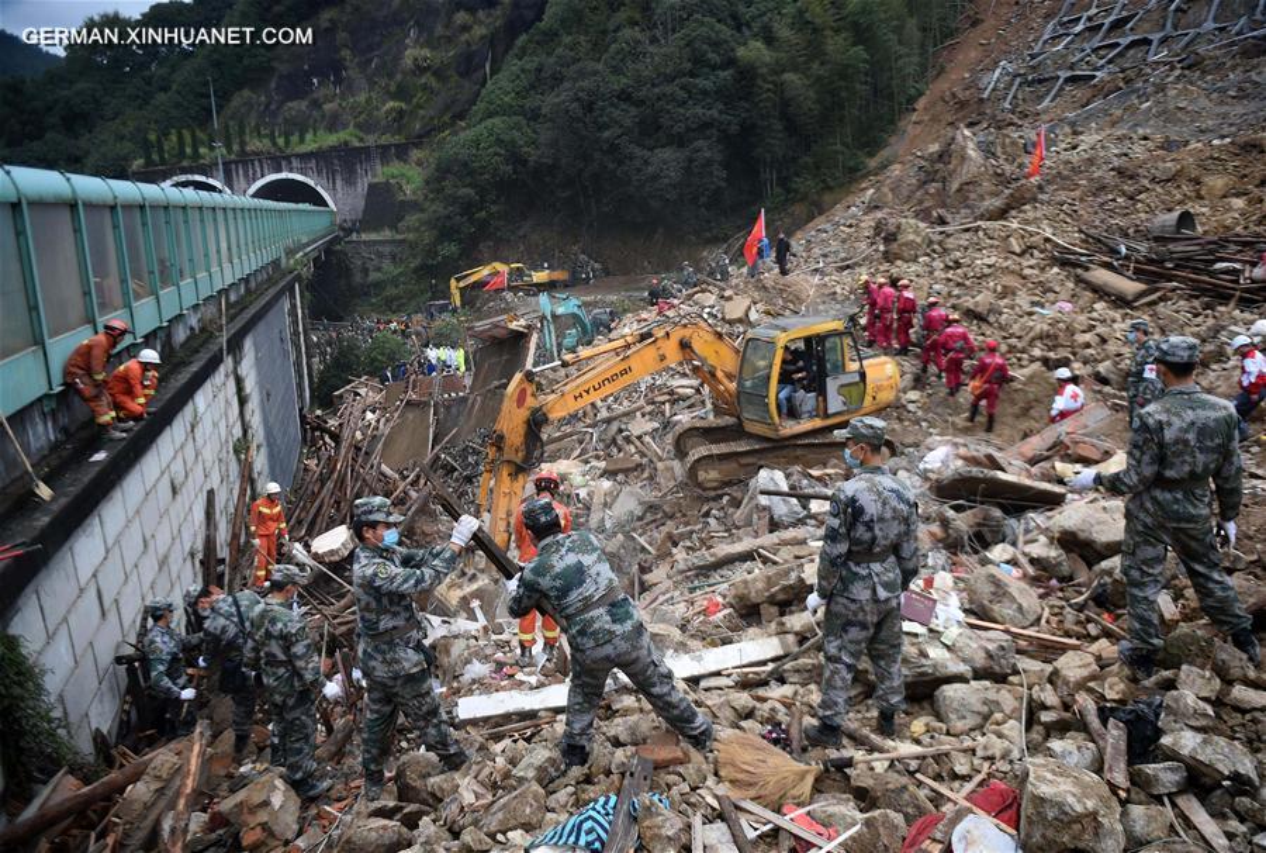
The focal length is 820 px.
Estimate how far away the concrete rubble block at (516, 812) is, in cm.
418.4
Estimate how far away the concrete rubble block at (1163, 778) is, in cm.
377.7
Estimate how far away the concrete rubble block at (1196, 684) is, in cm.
429.7
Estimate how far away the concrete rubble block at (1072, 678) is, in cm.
478.1
